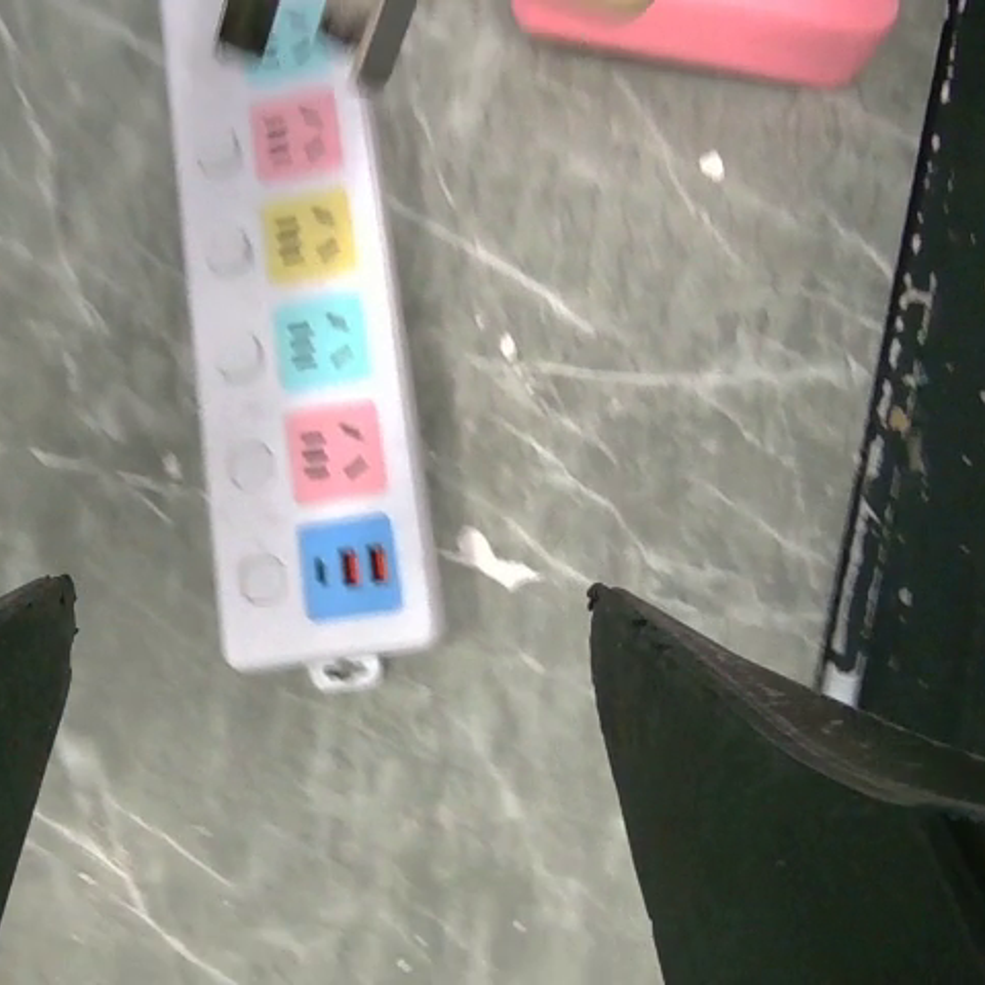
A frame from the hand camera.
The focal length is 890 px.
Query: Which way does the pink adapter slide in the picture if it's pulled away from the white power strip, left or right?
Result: Right.
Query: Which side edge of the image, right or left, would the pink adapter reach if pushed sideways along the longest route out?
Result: Left.
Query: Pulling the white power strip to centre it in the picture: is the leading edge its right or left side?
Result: Right.
